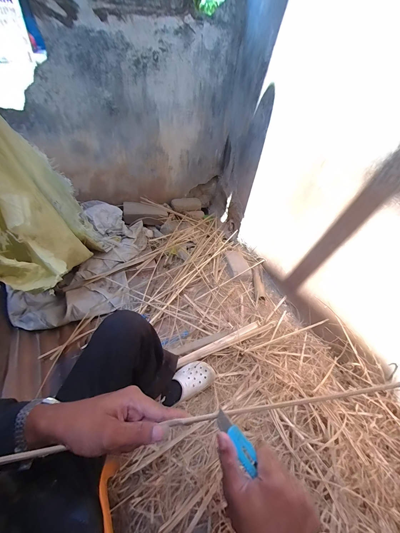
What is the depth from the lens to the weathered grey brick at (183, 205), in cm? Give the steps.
Edge pixels: (170, 206), (201, 203)
Actual size parallel to the image plane ~ 22.3 cm
Size in pixels = sqrt((201 - 170)**2 + (206 - 203)**2) = 31 px
Focal length ~ 230 px
Depth = focal length * actual size / size in pixels = 230 * 22.3 / 31 = 165.5 cm
